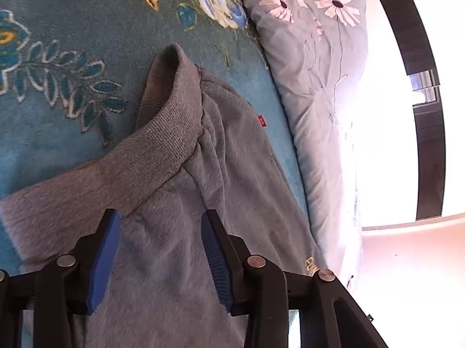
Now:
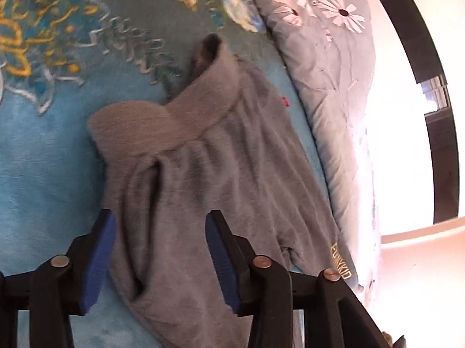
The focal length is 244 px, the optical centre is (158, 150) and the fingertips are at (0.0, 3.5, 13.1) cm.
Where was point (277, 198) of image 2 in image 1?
[244, 233]
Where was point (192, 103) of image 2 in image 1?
[133, 158]
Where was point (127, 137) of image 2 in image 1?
[34, 238]
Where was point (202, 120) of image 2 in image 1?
[143, 184]
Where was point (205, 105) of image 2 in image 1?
[149, 161]
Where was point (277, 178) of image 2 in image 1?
[246, 212]
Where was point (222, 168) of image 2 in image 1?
[168, 238]
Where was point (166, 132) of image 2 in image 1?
[86, 217]
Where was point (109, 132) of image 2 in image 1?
[15, 230]
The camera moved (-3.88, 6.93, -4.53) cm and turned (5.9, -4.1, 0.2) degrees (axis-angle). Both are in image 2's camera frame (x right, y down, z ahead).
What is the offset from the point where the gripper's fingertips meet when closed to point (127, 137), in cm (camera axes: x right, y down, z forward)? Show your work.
In image 1: (34, 238)
Lens distortion: noticeable, but triangulation still works here
Corrected for the turn = (34, 238) rotated by (-5.9, 4.1, -0.2) degrees = (51, 264)
Shift in y = 264 - 137 = 127 px
Pixels from centre = 264 - 150 = 114 px
Depth = (focal length * move down - pixels from centre * move ahead) / shift = (244 * 6.93 - 114 * (-4.53)) / 127 = (1690.92 - (-516.42)) / 127 = 2207.34 / 127 = 17.4 cm
Right of the camera = (x - centre x) * depth / focal length = (127 - 158) * 17.4 / 244 = -2.2 cm
Down from the camera = (y - centre y) * depth / focal length = (137 - 150) * 17.4 / 244 = -0.9 cm
From the fingertips = (right, down, depth) - fingertips = (-2.2, -0.9, 17.4) - (0.0, 3.5, 13.1) = (-2.2, -4.4, 4.3) cm
If I closed now, would that point be between the fingertips? no
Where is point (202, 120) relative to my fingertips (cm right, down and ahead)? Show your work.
In image 1: (143, 184)
Lens distortion: small
Corrected for the turn = (143, 184) rotated by (-5.9, 4.1, -0.2) degrees = (161, 210)
Shift in y = 210 - 120 = 90 px
Pixels from centre = 210 - 150 = 60 px
Depth = (focal length * move down - pixels from centre * move ahead) / shift = (244 * 6.93 - 60 * (-4.53)) / 90 = (1690.92 - (-271.8)) / 90 = 1962.72 / 90 = 21.8 cm
Right of the camera: about 4.1 cm
Down from the camera: about -2.7 cm
From the fingertips = (right, down, depth) - fingertips = (4.1, -2.7, 21.8) - (0.0, 3.5, 13.1) = (4.1, -6.2, 8.7) cm
If I closed now, would that point be between the fingertips? no
